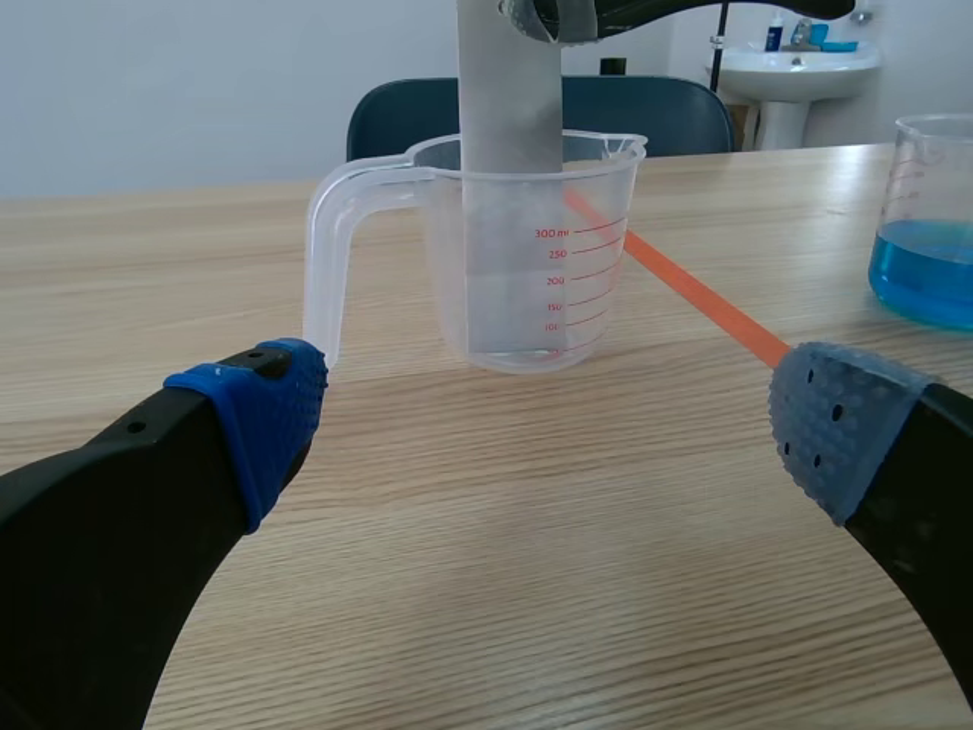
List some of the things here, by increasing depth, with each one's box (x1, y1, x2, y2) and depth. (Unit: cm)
clear plastic measuring cup: [304, 132, 646, 373], 22.6 cm
clear plastic measuring cup: [870, 114, 973, 328], 28.3 cm
orange stick: [566, 192, 791, 368], 28.5 cm
dark blue chair: [347, 76, 734, 161], 71.2 cm
white sink: [721, 44, 880, 149], 164.9 cm
blue bottle: [765, 11, 784, 52], 165.6 cm
metal faucet: [781, 17, 821, 52], 166.5 cm

